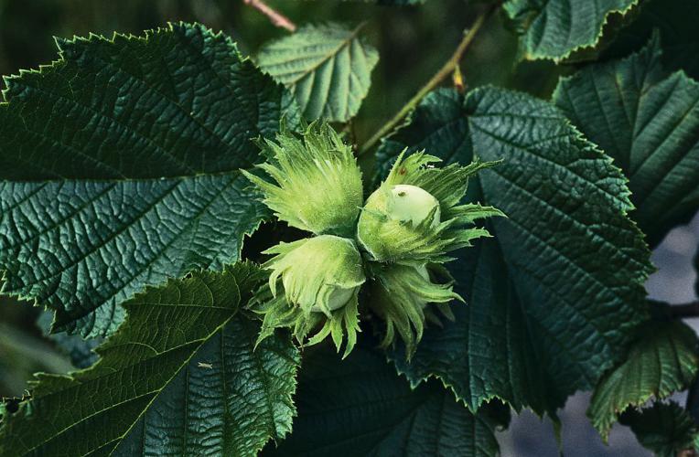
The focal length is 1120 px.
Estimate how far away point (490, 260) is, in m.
0.295
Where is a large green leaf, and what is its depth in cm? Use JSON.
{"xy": [532, 255], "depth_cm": 29.7}
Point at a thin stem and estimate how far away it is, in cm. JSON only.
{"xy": [432, 81], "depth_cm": 32.3}
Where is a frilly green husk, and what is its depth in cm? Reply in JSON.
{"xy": [311, 180], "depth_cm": 25.2}
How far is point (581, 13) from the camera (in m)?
0.302
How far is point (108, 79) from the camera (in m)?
0.271
